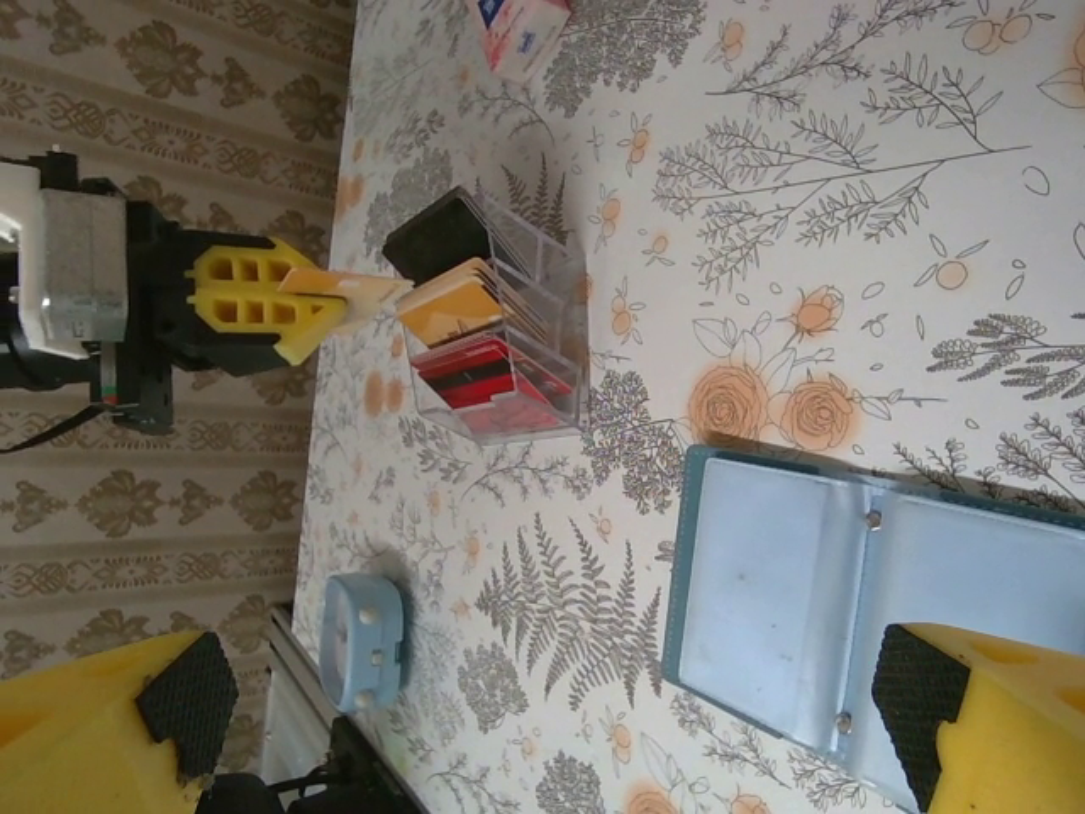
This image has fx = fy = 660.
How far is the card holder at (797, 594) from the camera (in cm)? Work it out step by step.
Actual size ≈ 10.1 cm
Edge pixels: (845, 768), (898, 490)
Size in pixels = √((898 − 845)² + (768 − 490)²) = 283 px
Depth = focal length × actual size ÷ size in pixels = 660 × 10.1 ÷ 283 = 23.6 cm
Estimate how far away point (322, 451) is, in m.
0.65
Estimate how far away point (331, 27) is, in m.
0.70
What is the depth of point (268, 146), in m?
0.68
